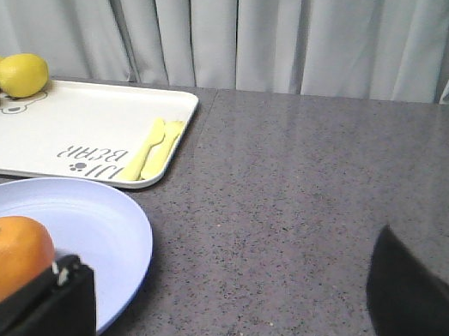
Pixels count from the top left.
(1) How far would my fingertips travel in a straight line to get to the orange near (3, 252)?
Solution: 0.258 metres.
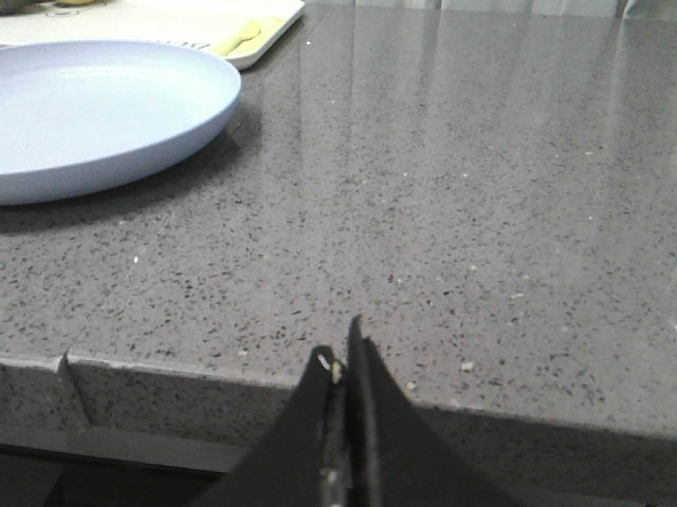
(2) How far would my fingertips travel in a straight line to get to the plate near (99, 115)?
Solution: 0.311 metres.
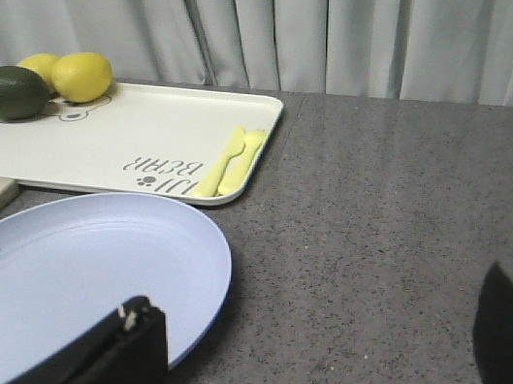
(3) How far would my fingertips travel in a straight line to get to the plate near (80, 254)?
Solution: 0.355 metres.
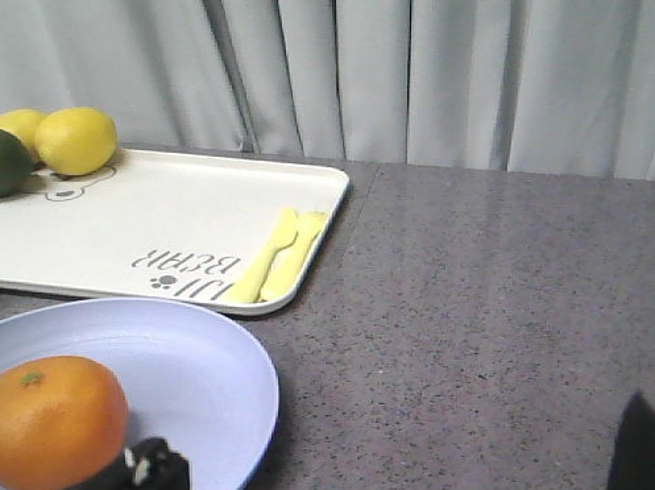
(4) How far would my fingertips travel in a straight line to get to the orange near (48, 424)?
Solution: 0.254 metres.
